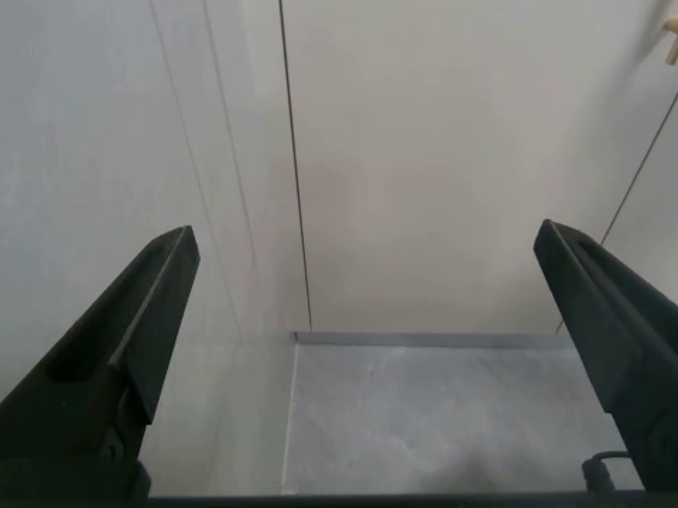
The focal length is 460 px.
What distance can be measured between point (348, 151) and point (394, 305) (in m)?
0.30

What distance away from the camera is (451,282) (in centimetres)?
72.8

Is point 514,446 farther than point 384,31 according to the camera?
Yes

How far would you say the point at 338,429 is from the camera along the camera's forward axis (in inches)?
31.42

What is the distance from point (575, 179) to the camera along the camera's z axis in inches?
23.28

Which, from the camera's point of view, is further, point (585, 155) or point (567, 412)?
point (567, 412)

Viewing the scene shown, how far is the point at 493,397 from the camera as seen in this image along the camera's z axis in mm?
839

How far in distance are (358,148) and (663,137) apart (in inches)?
14.23

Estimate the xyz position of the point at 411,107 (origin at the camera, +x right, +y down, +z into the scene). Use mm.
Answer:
(83, -166, 528)

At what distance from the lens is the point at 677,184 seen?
592mm

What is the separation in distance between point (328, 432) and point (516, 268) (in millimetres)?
417

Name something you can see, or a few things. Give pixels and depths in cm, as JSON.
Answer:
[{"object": "grey floor", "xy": [449, 424], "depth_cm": 80.8}]

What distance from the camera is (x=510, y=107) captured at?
0.53 m

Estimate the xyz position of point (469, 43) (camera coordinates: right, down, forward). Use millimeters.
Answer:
(134, -217, 477)

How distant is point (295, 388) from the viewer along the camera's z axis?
2.765ft

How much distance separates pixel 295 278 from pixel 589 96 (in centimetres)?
46.1

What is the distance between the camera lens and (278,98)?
52.5cm
